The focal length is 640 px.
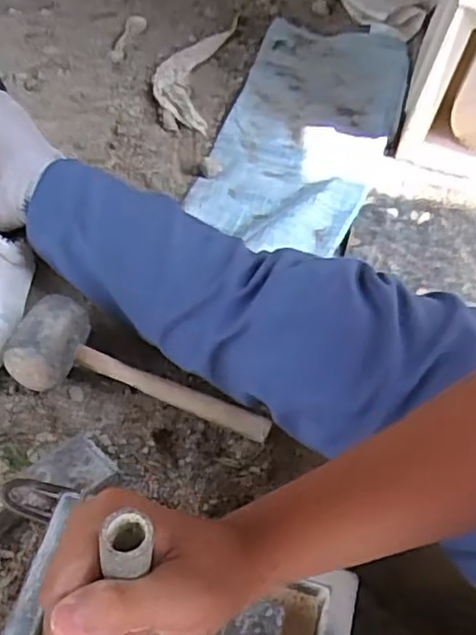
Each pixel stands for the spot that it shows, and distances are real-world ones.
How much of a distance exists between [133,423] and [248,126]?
1.729 feet

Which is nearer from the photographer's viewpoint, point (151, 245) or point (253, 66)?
point (151, 245)

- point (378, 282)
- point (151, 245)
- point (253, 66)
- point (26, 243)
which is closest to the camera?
point (378, 282)

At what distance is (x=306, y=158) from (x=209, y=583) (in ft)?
2.593

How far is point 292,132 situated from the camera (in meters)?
1.018

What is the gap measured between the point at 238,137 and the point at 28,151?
13.63 inches

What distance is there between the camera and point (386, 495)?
0.337 m

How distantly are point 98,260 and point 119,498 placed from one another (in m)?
0.476

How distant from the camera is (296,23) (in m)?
1.227

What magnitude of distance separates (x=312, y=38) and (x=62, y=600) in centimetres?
113.0

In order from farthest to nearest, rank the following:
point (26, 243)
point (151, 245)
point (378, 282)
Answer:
point (26, 243) > point (151, 245) > point (378, 282)

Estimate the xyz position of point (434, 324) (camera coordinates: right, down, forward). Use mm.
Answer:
(151, 12, 530)

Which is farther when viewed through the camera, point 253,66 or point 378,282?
point 253,66

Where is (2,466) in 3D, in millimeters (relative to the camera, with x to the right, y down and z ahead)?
(-244, 153, 618)

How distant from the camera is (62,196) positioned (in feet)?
2.424

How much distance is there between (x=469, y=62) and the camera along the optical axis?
0.940 m

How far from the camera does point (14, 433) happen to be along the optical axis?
2.135ft

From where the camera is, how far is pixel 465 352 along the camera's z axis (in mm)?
495

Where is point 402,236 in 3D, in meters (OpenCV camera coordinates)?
(0.207, -0.091, 0.902)

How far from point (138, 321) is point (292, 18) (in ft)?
2.427

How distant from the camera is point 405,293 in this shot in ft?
1.838

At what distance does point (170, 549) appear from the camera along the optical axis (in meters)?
0.266
